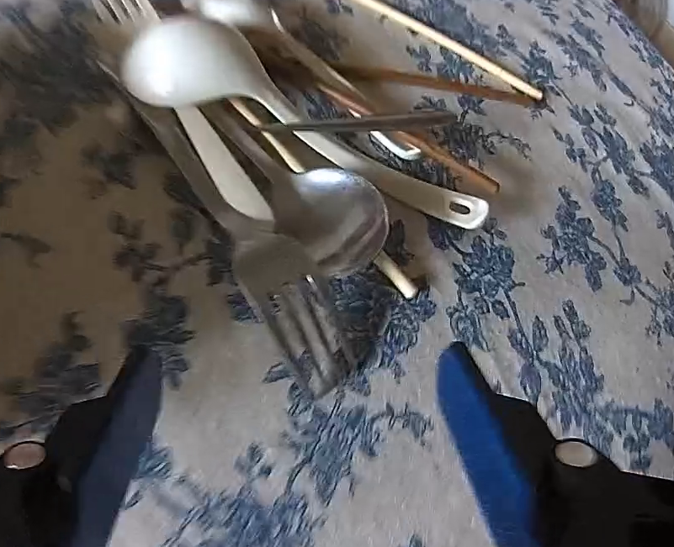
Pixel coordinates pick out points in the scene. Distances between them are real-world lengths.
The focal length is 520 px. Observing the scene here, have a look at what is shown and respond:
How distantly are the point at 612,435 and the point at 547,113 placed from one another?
180mm

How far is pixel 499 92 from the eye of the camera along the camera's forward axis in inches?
10.51

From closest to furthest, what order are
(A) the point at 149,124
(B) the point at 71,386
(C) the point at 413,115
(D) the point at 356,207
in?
1. (B) the point at 71,386
2. (D) the point at 356,207
3. (A) the point at 149,124
4. (C) the point at 413,115

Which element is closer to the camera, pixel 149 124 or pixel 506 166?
pixel 149 124

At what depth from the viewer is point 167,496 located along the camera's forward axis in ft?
0.481

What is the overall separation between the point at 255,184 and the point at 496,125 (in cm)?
13.8

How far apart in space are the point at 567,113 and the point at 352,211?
0.586 ft

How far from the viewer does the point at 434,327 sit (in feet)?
0.642

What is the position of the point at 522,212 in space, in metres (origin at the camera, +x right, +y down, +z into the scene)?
(0.088, -0.027, 0.233)

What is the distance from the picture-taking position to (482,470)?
9.1cm

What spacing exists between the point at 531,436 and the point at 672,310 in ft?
0.667

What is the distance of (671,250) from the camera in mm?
251

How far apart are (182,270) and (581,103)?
259 mm

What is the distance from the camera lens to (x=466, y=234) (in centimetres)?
21.9

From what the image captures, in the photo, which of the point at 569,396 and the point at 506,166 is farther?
the point at 506,166

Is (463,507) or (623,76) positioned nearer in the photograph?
(463,507)

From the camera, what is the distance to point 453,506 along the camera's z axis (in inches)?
6.55

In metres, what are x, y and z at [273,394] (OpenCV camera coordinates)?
(-0.021, 0.041, 0.170)

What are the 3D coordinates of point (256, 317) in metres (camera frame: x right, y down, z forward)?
(-0.028, 0.016, 0.181)

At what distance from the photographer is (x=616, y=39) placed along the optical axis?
34.9cm

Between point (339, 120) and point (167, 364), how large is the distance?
12.8 cm

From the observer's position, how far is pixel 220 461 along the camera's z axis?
6.14 inches

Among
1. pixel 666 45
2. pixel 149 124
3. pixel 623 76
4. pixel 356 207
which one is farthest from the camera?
pixel 666 45
